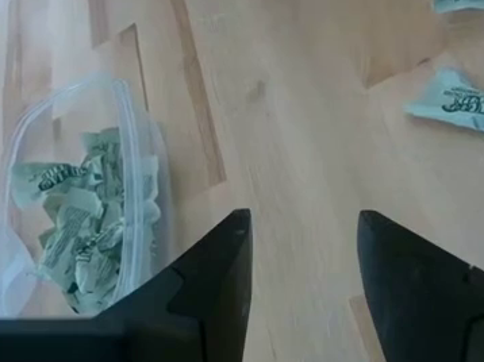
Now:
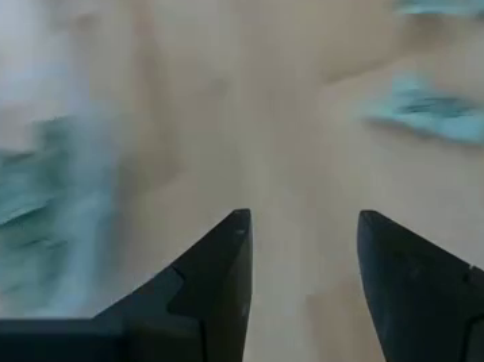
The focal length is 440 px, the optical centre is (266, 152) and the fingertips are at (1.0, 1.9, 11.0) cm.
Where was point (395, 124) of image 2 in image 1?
[438, 122]
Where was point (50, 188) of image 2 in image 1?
[100, 195]
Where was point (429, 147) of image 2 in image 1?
[474, 145]
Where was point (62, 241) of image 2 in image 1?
[112, 245]
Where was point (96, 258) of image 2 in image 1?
[145, 262]
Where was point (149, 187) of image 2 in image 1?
[195, 191]
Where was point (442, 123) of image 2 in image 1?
out of view
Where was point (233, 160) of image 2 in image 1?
[276, 162]
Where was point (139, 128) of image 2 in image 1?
[185, 136]
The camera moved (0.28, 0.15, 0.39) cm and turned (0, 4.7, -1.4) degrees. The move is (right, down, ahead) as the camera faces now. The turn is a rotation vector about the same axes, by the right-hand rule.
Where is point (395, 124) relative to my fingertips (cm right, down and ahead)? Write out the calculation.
Same point in image 1: (438, 122)
Lens distortion: small
Corrected for the turn = (438, 122) rotated by (0, -4.7, 1.4) degrees = (398, 126)
Disparity in x = 398 - 395 = 3 px, too small to triangulate
Depth by eye ~ 20.2 cm
Right of the camera = (x - centre x) * depth / focal length = (395 - 266) * 20.2 / 440 = 5.9 cm
Down from the camera = (y - centre y) * depth / focal length = (124 - 152) * 20.2 / 440 = -1.3 cm
Offset = (right, down, depth) - fingertips = (5.9, -1.3, 20.2) - (1.0, 1.9, 11.0) = (4.9, -3.2, 9.2) cm
Between the fingers? no
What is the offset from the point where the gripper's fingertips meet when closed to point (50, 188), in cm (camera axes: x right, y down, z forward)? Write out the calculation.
Same point in image 1: (100, 195)
Lens distortion: small
Corrected for the turn = (100, 195) rotated by (0, -4.7, 1.4) degrees = (56, 192)
Disparity in x = 56 - 50 = 6 px, too small to triangulate
Depth by eye ~ 24.0 cm
Right of the camera = (x - centre x) * depth / focal length = (50 - 266) * 24.0 / 440 = -11.8 cm
Down from the camera = (y - centre y) * depth / focal length = (188 - 152) * 24.0 / 440 = 2.0 cm
Offset = (right, down, depth) - fingertips = (-11.8, 2.0, 24.0) - (1.0, 1.9, 11.0) = (-12.8, 0.1, 13.0) cm
Between the fingers? no
